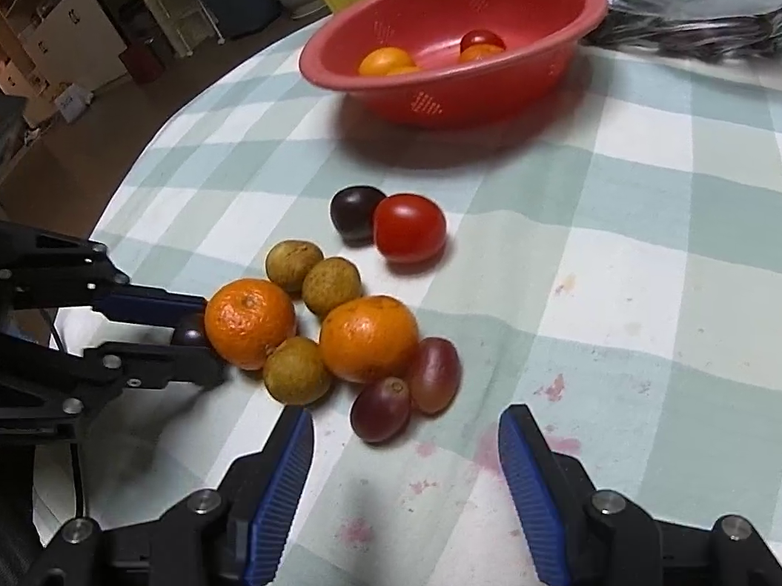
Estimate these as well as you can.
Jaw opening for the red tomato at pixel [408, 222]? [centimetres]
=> about 3.1 centimetres
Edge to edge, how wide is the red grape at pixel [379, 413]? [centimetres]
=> about 2.2 centimetres
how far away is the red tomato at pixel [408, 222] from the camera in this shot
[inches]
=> about 7.4 inches
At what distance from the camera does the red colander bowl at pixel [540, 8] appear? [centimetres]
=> about 26.6 centimetres
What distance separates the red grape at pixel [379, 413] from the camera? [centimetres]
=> about 14.9 centimetres
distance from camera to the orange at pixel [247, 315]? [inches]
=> about 7.0 inches
